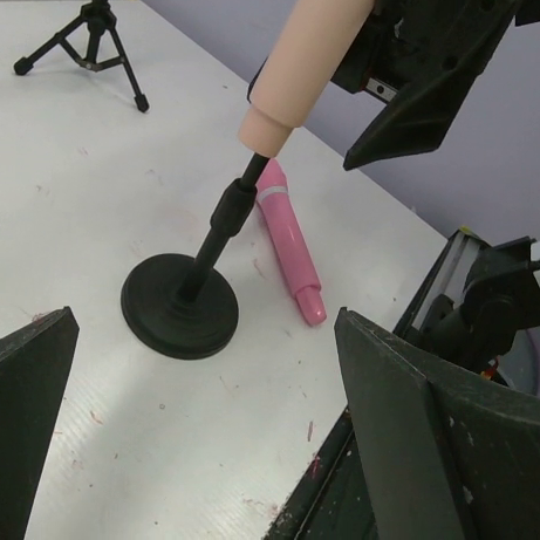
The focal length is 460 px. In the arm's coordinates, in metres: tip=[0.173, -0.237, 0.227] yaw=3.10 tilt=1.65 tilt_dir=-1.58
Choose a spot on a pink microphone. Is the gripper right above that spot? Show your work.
Pink microphone: pixel (295, 259)
Going straight down, the gripper lands at: (89, 512)
Error right in the picture ≈ 0.160 m
Error up in the picture ≈ 0.256 m
Picture right, in the arm's axes = (cos(yaw), sin(yaw)) = (cos(3.10), sin(3.10)) = (-0.999, 0.042)
Picture up, in the arm's axes = (-sin(yaw), cos(yaw)) = (-0.042, -0.999)
Move = error right × picture right + error up × picture up = 0.160 × (-0.999, 0.042) + 0.256 × (-0.042, -0.999) = (-0.171, -0.249) m
Target = tip + move = (0.173, -0.237) + (-0.171, -0.249) = (0.002, -0.486) m
Distance to move = √((-0.171)² + (-0.249)²) = 0.302 m
Lined up (within 0.02 m)? 0.302 ≥ 0.02, so no
